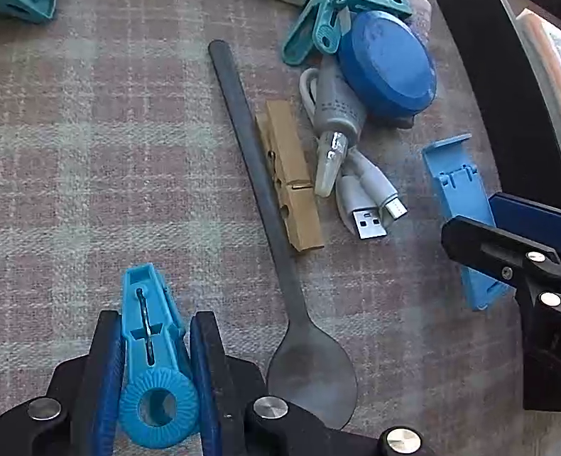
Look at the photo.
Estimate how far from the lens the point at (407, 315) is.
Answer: Its depth is about 19.3 centimetres.
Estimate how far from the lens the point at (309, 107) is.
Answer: Its depth is about 18.3 centimetres.
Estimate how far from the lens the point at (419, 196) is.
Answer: Its depth is about 21.1 centimetres.
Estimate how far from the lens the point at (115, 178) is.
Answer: Its depth is about 14.8 centimetres.
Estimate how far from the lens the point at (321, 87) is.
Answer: Its depth is about 17.3 centimetres.
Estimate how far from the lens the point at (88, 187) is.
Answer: Its depth is about 14.3 centimetres.
